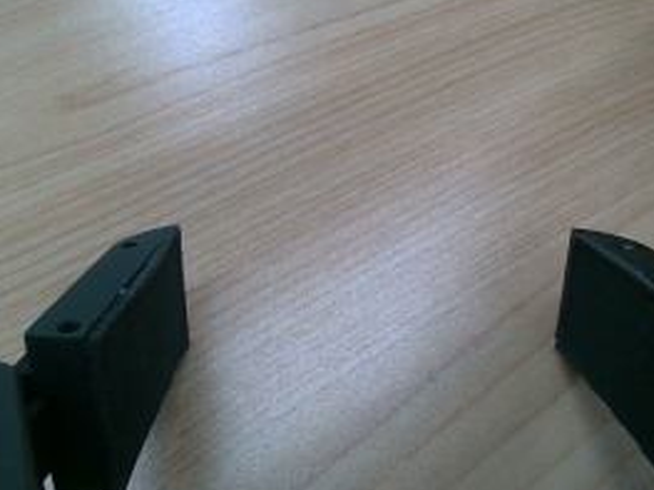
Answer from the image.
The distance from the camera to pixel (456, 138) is 127 millimeters.
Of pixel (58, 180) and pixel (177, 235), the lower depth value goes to pixel (177, 235).
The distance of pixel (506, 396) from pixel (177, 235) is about 65 millimeters.
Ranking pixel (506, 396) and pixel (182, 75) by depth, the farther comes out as pixel (182, 75).
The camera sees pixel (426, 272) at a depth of 111 millimeters.
